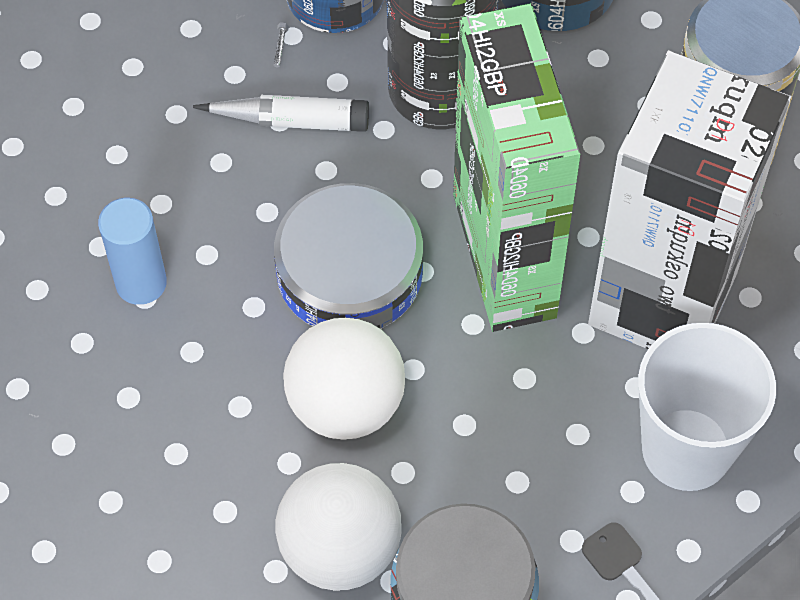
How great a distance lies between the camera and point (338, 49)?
1235 mm

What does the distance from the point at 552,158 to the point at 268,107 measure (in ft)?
0.861

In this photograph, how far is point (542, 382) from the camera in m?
1.130

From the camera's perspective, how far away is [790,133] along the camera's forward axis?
1.205 meters

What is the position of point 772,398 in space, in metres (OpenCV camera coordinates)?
(0.192, 0.051, 1.031)

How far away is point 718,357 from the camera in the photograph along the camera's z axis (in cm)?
106.9

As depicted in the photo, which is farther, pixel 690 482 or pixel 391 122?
pixel 391 122

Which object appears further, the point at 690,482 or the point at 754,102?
the point at 690,482

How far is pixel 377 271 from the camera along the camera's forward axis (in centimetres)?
112.3

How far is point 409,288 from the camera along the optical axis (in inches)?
44.37

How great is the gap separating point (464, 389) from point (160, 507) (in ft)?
0.598

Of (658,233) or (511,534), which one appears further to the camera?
(658,233)

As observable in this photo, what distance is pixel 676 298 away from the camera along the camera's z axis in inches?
42.32

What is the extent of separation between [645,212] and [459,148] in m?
0.146

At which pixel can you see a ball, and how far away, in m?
(344, 378), 1.061 m

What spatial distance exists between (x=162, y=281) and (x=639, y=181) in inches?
11.91

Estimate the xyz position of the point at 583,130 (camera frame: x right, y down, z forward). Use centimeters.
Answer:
(11.1, -10.2, 120.7)

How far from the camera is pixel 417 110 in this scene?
1188mm
